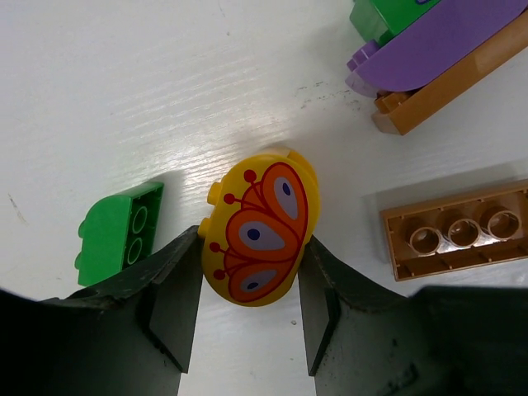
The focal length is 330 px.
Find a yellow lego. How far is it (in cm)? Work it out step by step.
Pixel: (259, 227)
Edges: (213, 208), (306, 242)
Apparent size = √((306 - 213)² + (242 - 208)²) = 99 px
True size ≈ 3.8 cm
Depth = focal length · true size / apparent size = 330 · 3.8 / 99 = 12.7 cm
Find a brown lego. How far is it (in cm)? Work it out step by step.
Pixel: (477, 228)
Edges: (454, 196), (469, 267)
Apparent size = √((469 - 454)² + (267 - 196)²) = 73 px
True size ≈ 3.2 cm
Depth = focal length · true size / apparent size = 330 · 3.2 / 73 = 14.5 cm
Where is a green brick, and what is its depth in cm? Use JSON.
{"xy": [380, 20], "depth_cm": 10.7}
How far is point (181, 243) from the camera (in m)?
0.12
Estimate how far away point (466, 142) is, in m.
0.14
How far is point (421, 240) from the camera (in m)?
0.14
